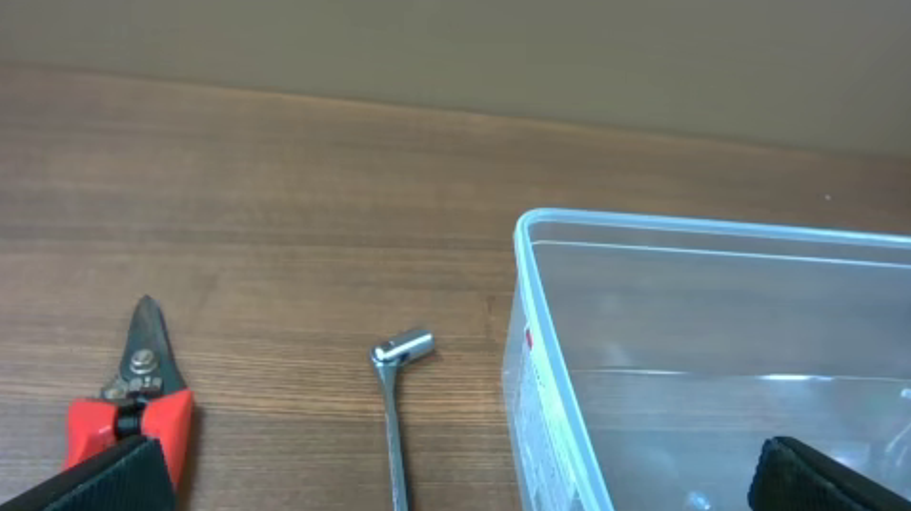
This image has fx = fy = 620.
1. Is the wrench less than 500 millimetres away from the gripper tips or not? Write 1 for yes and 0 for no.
1
